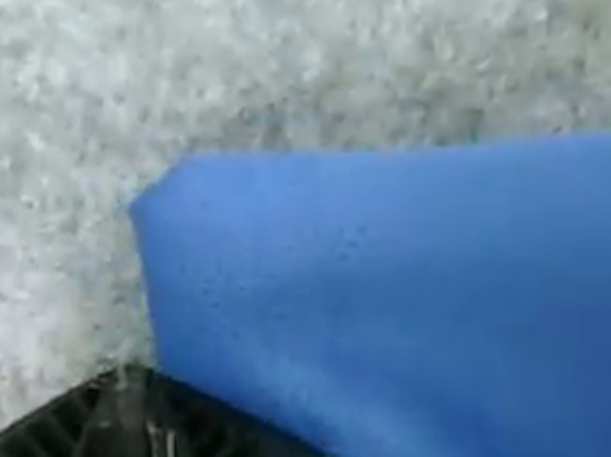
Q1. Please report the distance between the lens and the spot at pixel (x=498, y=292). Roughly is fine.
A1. 11 cm.

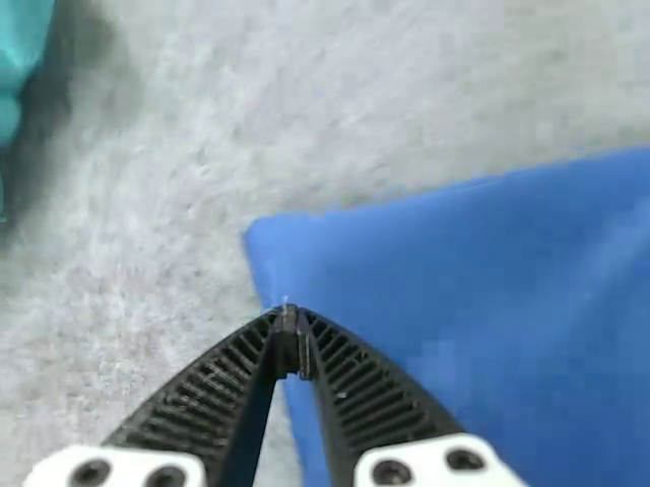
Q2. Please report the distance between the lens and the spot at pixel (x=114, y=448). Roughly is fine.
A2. 8 cm.

